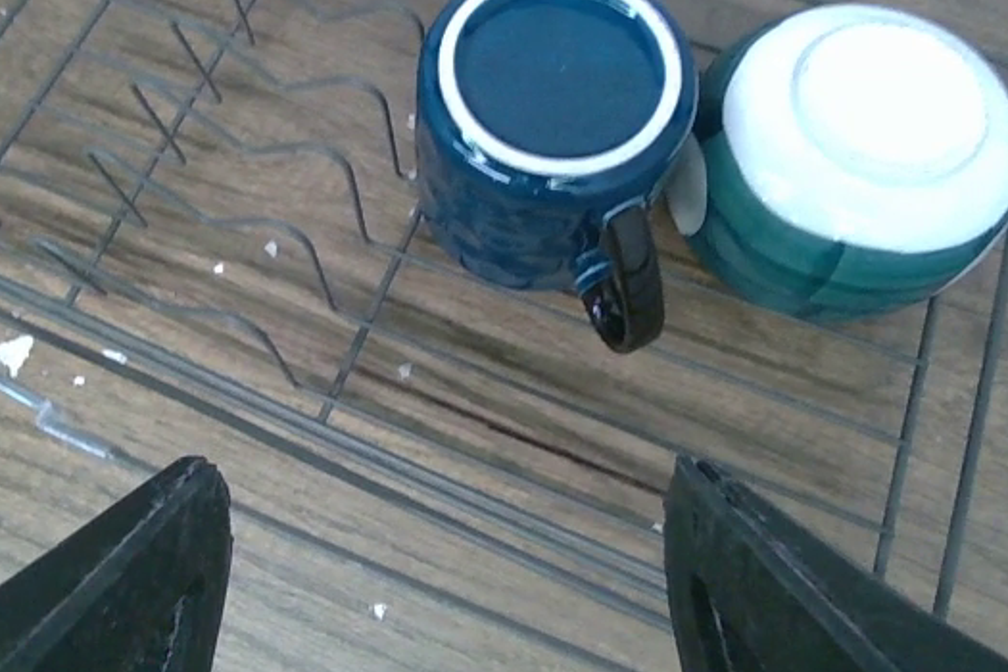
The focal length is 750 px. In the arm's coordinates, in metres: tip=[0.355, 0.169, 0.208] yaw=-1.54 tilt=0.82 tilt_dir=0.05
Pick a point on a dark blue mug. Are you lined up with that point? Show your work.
Dark blue mug: pixel (557, 75)
Going straight down, the gripper lands at: (458, 525)
Error right in the picture ≈ 0.030 m
Error up in the picture ≈ 0.121 m
Picture right, in the arm's axes = (cos(yaw), sin(yaw)) = (cos(-1.54), sin(-1.54)) = (0.031, -1.000)
Picture up, in the arm's axes = (-sin(yaw), cos(yaw)) = (1.000, 0.031)
Move = error right × picture right + error up × picture up = 0.030 × (0.031, -1.000) + 0.121 × (1.000, 0.031) = (0.122, -0.026) m
Goal = tip + move = (0.355, 0.169) + (0.122, -0.026) = (0.477, 0.143) m
Length of the move = √(0.122² + (-0.026)²) = 0.125 m
Lined up (within 0.02 m)? 0.125 ≥ 0.02, so no
